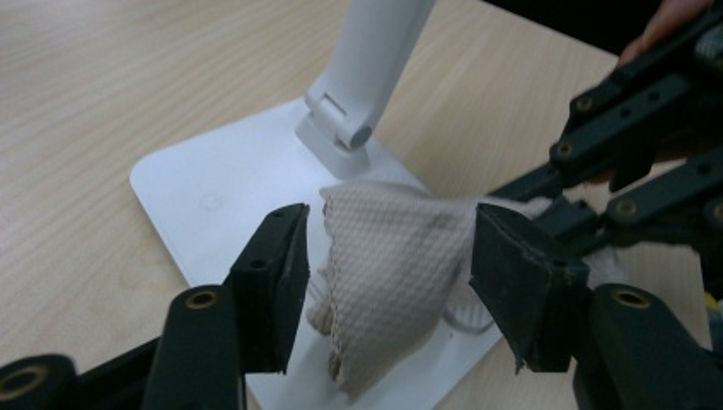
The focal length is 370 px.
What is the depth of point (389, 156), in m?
0.21
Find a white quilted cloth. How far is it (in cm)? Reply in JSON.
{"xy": [399, 231], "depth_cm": 11.6}
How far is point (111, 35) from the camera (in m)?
0.26
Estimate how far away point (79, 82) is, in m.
0.23
